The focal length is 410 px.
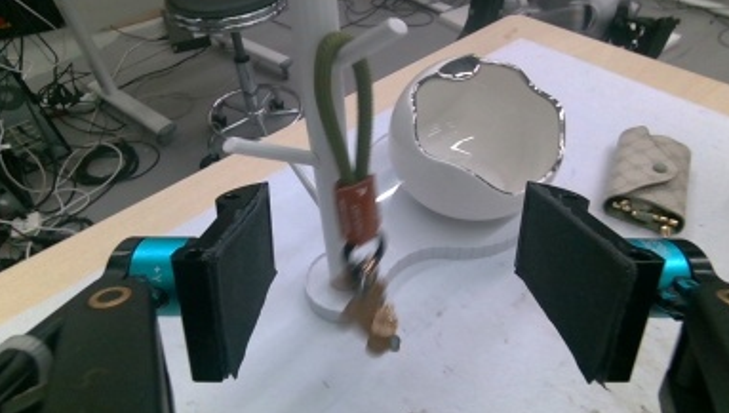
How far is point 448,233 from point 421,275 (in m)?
0.041

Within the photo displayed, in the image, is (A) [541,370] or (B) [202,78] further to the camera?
(B) [202,78]

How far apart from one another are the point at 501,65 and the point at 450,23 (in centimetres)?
186.1

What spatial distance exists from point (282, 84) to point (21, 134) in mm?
891

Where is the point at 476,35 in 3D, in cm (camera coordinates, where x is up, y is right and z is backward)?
(25.9, 17.0, -62.5)

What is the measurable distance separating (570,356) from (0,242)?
1468 millimetres

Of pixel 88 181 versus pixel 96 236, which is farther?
pixel 88 181

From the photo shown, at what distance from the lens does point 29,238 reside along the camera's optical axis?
3.811 feet

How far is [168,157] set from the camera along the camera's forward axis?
1.407 metres

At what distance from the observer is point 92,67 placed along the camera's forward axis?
1.493 m

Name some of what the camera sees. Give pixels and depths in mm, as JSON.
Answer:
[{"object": "keychain", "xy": [356, 236], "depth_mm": 211}]

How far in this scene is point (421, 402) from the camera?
26.1 centimetres

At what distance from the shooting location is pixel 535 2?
173.0 cm

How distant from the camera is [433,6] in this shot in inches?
83.34

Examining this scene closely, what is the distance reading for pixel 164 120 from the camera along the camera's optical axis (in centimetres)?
145.1

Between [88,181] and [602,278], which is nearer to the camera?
[602,278]

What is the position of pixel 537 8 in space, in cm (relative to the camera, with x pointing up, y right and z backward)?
(80.3, 70.3, -167.5)

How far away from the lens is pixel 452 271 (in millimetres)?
327
